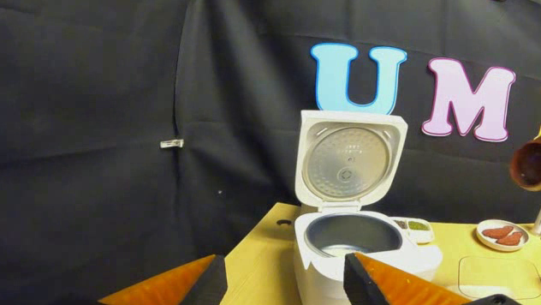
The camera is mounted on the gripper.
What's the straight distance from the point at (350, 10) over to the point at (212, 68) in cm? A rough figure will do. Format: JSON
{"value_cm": 57}
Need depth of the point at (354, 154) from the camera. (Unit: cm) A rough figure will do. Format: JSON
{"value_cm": 58}
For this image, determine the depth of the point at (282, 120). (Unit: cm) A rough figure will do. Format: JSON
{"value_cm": 98}
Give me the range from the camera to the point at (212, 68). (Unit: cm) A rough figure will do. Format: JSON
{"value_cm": 99}
